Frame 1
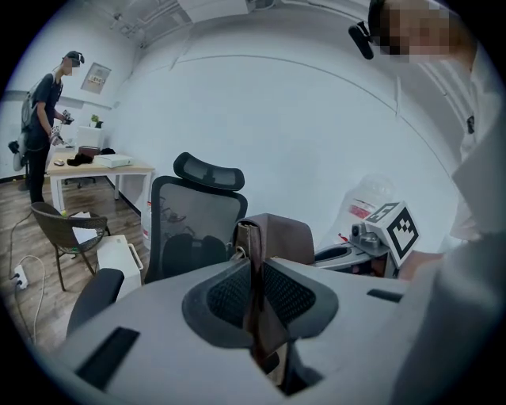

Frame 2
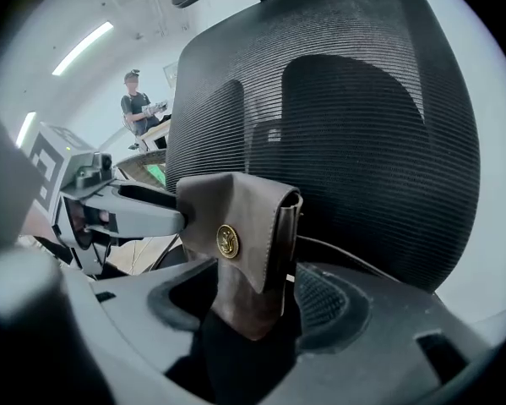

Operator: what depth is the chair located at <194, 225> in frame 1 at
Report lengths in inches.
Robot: Maybe 21.8 inches.
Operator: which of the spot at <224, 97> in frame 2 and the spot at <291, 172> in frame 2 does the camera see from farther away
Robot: The spot at <224, 97> in frame 2 lies farther out.
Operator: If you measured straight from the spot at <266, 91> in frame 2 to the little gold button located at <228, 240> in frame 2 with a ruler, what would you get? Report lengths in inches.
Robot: Somewhere around 6.1 inches.
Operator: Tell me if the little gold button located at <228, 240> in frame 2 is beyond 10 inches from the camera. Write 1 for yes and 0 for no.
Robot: 0
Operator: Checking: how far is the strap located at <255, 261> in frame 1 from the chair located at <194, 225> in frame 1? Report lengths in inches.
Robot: It comes to 21.2 inches.
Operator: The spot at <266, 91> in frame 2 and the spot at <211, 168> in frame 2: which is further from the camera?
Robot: My answer is the spot at <211, 168> in frame 2.
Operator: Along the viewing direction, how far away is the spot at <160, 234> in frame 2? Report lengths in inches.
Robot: Estimated at 4.2 inches.
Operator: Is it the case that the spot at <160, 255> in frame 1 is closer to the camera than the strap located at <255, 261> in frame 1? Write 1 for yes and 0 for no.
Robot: 0
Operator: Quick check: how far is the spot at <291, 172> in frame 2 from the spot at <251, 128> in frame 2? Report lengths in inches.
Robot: Looks like 2.6 inches.
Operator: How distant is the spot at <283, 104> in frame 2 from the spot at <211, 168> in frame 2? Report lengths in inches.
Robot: They're about 4.6 inches apart.
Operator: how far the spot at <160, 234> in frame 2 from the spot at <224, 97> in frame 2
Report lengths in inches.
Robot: 7.2 inches
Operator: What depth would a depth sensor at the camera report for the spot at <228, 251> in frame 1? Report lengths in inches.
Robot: The spot at <228, 251> in frame 1 sits about 24.3 inches away.
